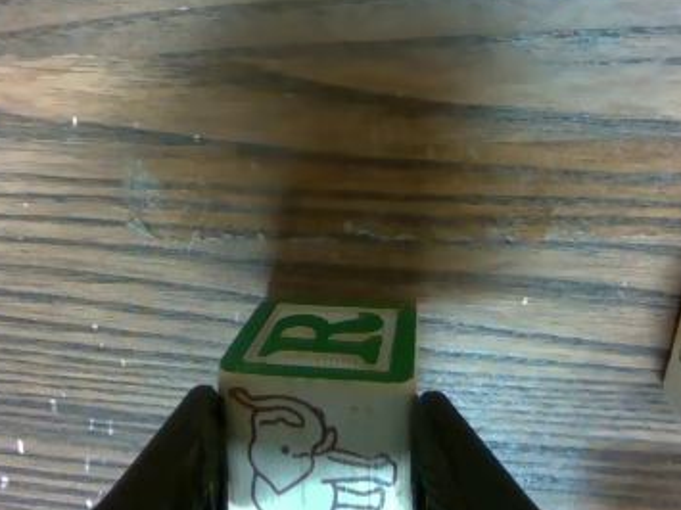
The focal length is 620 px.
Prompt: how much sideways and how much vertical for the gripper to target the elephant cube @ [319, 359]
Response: 3 millimetres left, then 10 millimetres up

